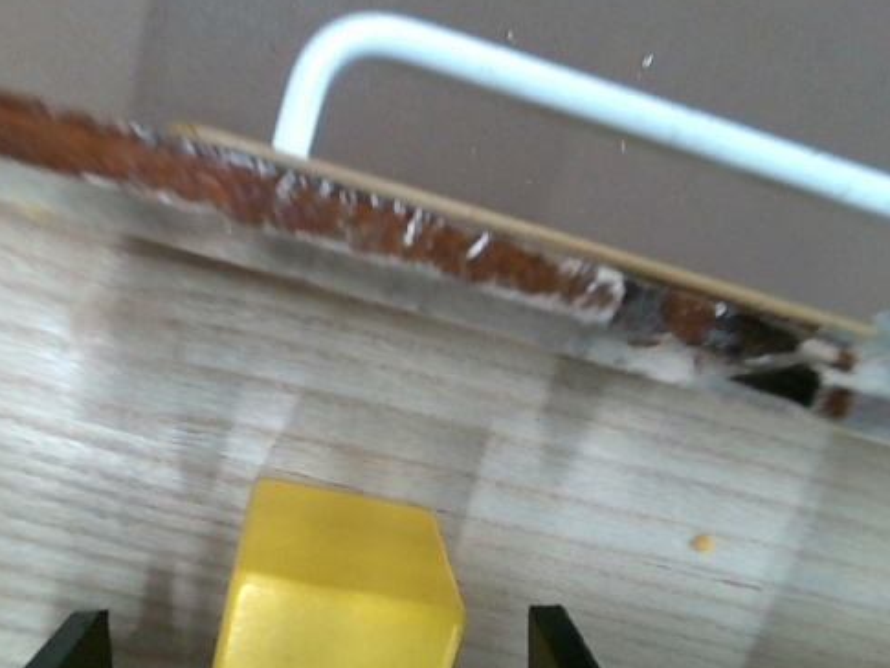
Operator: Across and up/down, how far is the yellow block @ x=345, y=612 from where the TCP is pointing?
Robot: 0.006 m right / 0.012 m up
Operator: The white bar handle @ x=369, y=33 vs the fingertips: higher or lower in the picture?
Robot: higher
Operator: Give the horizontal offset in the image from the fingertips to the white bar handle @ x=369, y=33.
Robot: 0.011 m right
